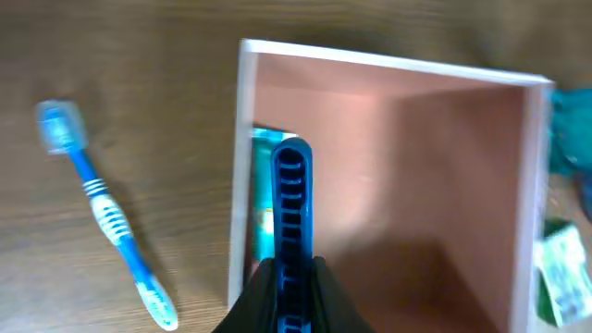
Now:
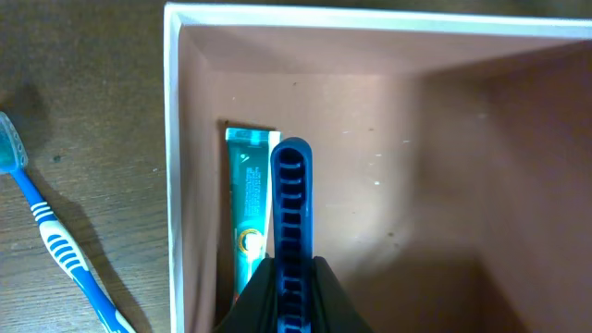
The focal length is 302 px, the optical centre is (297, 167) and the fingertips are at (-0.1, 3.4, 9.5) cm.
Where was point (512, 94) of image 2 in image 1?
[467, 117]
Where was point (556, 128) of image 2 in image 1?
[496, 143]
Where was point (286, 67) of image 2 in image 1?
[308, 85]
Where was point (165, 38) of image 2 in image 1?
[239, 60]
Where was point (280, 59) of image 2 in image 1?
[309, 79]
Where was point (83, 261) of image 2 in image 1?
[127, 231]
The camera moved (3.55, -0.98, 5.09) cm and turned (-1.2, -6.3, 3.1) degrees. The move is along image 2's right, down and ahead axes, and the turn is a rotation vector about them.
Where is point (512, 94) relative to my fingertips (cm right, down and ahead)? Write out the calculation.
Match in image 1: (467, 117)
Lens distortion: small
With the camera's turn undone = (467, 117) rotated by (1.2, 6.3, -3.1) degrees = (511, 96)
Parallax in y = 96 - 94 = 2 px, too small to triangulate
Depth by eye ≈ 18.6 cm
Right of the camera ≈ 13.5 cm
Down from the camera ≈ -4.5 cm
Offset = (right, down, depth) - fingertips = (13.5, -4.5, 18.6) - (-0.1, 3.4, 9.5) = (13.6, -7.9, 9.1) cm
If I closed now, would that point be between the fingertips? no
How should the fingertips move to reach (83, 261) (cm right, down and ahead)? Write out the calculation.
Match in image 1: (127, 231)
Lens distortion: small
With the camera's turn undone = (127, 231) rotated by (1.2, 6.3, -3.1) degrees = (172, 229)
Parallax in x = 172 - 83 = 89 px
Pixels from centre = 172 - 297 = -125 px
Depth = (focal length * move right - pixels from centre * move ahead) / parallax = (302 * 3.55 - (-125) * 5.09) / 89 = (1072.1 - (-636.25)) / 89 = 1708.35 / 89 = 19.2 cm
Right of the camera ≈ -13.8 cm
Down from the camera ≈ 6.1 cm
Offset = (right, down, depth) - fingertips = (-13.8, 6.1, 19.2) - (-0.1, 3.4, 9.5) = (-13.7, 2.7, 9.7) cm
If I closed now, would that point be between the fingertips? no
